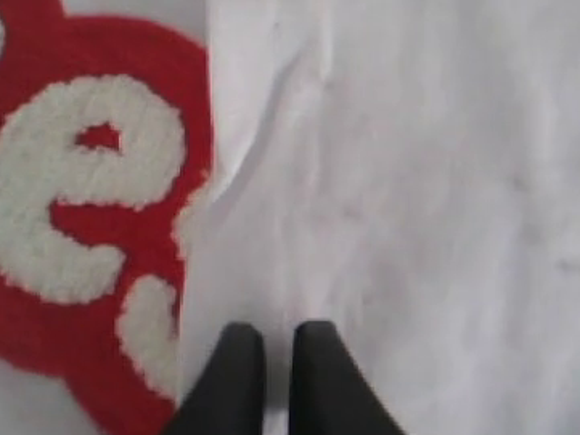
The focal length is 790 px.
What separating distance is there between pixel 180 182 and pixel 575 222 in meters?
0.07

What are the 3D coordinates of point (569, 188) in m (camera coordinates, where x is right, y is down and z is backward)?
(0.049, -0.005, -0.140)

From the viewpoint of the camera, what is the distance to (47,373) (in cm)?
14.3

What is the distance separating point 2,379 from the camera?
0.14 m

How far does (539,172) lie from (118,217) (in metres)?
0.07

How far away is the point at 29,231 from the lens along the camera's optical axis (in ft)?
0.47

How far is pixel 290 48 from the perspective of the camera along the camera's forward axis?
140mm

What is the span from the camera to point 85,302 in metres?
0.14

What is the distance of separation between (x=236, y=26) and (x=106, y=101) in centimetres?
2.8

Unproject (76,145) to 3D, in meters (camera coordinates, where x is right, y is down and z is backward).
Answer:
(-0.039, -0.013, -0.144)

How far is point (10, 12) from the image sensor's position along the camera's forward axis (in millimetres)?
145

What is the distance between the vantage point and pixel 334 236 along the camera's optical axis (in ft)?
0.45

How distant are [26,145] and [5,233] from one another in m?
0.02

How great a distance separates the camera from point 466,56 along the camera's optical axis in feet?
0.46

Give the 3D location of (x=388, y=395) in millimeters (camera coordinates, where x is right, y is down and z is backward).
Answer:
(16, 30, -135)

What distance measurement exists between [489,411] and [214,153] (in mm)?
64

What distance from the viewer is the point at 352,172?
0.454 feet
